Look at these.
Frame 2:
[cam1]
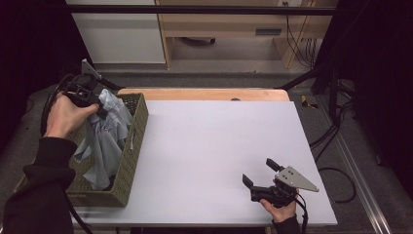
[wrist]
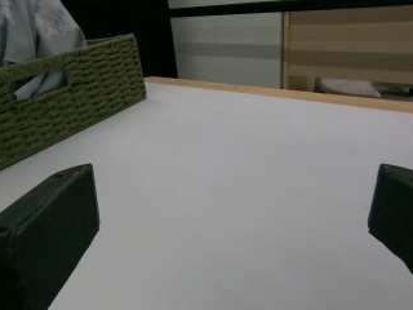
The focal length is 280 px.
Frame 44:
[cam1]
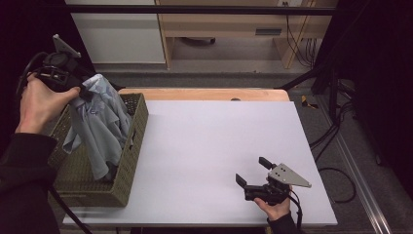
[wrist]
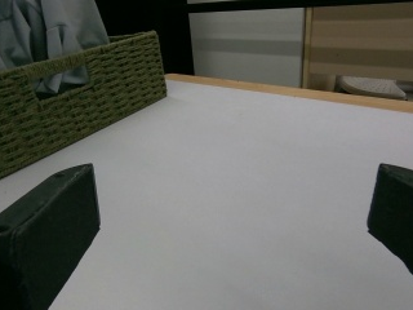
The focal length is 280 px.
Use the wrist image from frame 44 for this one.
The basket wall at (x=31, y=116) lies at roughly 36.9 cm from the camera.
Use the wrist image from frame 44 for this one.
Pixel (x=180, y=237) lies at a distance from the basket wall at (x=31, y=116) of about 27.4 cm.
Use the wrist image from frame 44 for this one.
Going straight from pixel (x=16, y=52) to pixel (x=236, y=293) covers 41.2 cm.
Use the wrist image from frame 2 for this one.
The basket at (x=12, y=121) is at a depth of 37.3 cm.
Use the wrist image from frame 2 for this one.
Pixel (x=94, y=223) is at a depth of 9.0 cm.
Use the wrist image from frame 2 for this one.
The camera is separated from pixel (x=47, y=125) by 41.0 cm.
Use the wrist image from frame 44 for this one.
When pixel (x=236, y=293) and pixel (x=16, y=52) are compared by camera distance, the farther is pixel (x=16, y=52).
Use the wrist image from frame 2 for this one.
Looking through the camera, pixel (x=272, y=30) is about 146.8 cm away.
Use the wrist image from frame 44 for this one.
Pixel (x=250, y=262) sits 20.9 cm from the camera.
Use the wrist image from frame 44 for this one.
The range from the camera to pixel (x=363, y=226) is 22.5 cm.
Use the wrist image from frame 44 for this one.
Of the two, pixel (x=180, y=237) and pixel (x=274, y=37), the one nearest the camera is pixel (x=180, y=237).
